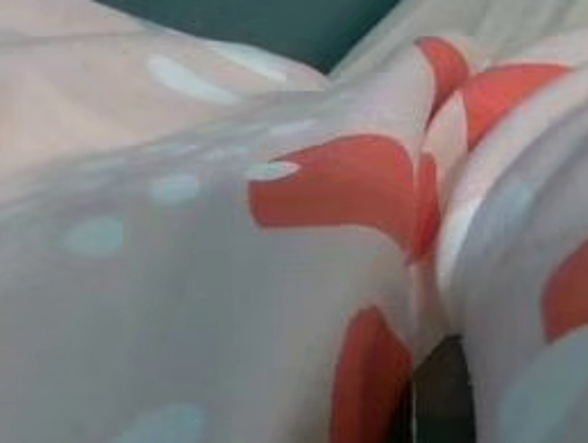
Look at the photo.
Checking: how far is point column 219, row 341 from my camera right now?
0.086 m

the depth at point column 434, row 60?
0.131 m

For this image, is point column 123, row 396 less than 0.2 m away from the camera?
yes

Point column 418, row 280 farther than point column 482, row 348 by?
0.022 m

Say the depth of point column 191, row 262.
0.099 m

